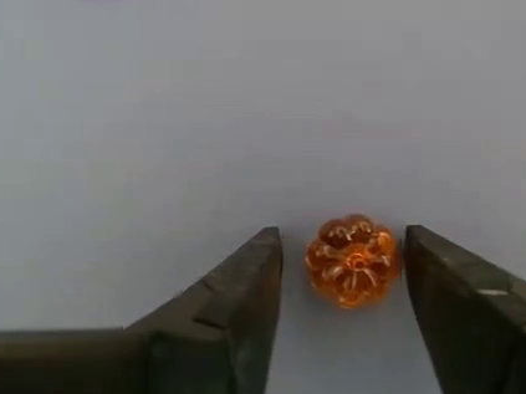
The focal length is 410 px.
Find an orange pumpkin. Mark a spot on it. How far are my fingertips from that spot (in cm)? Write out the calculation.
Where the fingertips would meet: at (339, 251), depth: about 10.9 cm
Orange pumpkin: at (353, 260), depth: about 10.1 cm
Forward = object depth - fingertip depth = 10.1 - 10.9 = -0.8 cm
Right of the fingertips: about 0.3 cm
Down from the fingertips: about 0.1 cm
Total distance = sqrt(forward^2 + right^2 + down^2) = sqrt((-0.8)^2 + 0.3^2 + 0.1^2) = 0.9 cm
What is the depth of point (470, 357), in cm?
7.2
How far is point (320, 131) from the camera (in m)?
0.111
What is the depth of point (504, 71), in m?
0.114
